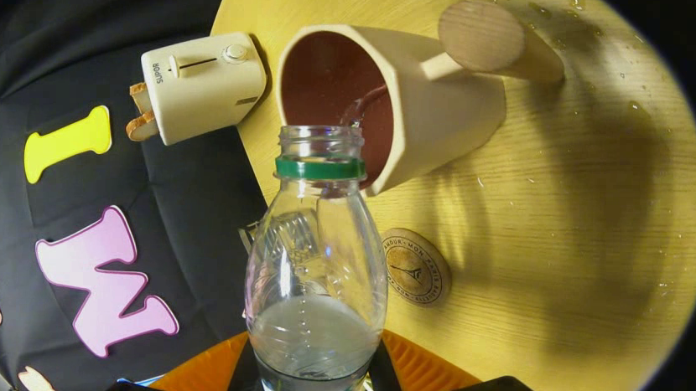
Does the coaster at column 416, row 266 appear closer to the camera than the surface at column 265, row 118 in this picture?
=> yep
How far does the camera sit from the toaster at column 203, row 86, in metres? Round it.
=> 0.29 metres
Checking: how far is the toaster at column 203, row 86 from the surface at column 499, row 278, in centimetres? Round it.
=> 40 centimetres
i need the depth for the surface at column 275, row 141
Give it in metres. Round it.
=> 0.46 metres
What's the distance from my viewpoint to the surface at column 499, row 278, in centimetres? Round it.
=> 20 centimetres
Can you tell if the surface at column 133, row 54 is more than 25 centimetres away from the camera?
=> yep
